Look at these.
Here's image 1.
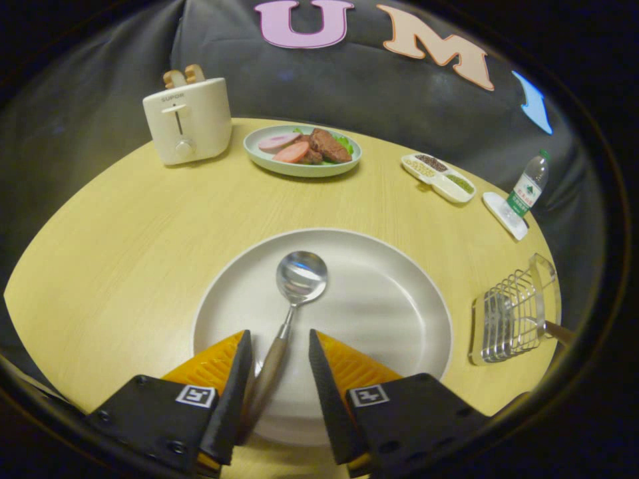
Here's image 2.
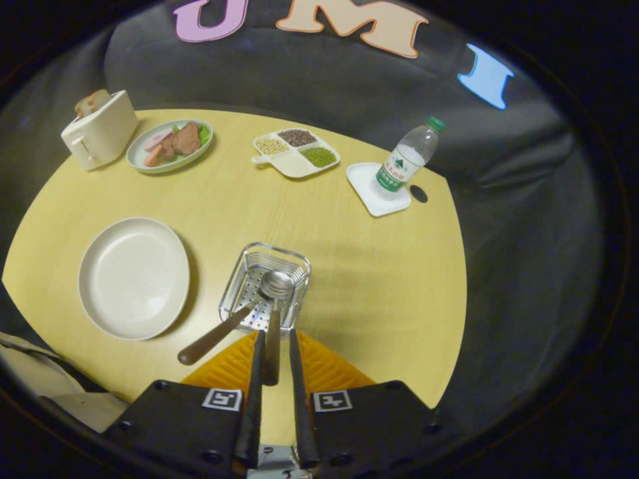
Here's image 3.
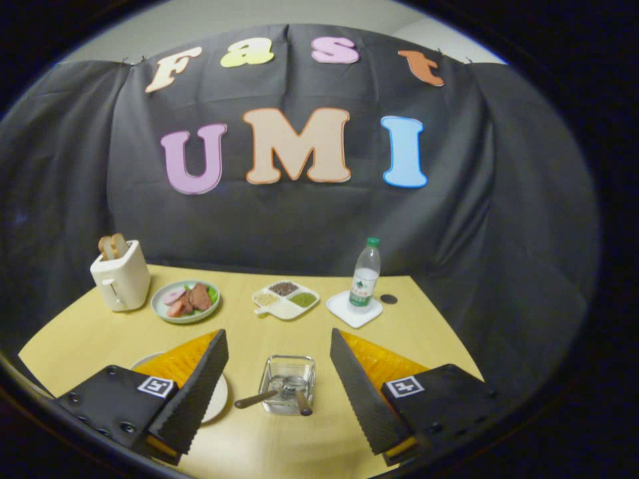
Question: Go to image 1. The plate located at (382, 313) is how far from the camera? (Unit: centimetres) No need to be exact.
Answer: 19 centimeters.

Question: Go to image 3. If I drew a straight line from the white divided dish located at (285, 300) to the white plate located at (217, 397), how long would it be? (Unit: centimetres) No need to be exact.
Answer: 36 centimeters.

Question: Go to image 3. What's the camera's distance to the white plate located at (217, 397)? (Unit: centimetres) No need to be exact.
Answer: 25 centimeters.

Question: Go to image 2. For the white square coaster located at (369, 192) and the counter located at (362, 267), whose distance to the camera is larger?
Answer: The white square coaster.

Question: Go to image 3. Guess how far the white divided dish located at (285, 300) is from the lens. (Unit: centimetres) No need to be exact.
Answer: 58 centimeters.

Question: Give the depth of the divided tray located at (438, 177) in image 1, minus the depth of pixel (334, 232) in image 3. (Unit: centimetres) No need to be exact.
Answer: -38 centimeters.

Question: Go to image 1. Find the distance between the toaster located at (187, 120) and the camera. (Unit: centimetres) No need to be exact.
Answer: 25 centimeters.

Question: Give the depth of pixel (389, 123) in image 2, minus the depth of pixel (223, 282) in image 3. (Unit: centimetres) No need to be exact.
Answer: -14 centimeters.

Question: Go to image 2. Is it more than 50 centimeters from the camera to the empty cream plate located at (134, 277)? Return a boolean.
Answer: False

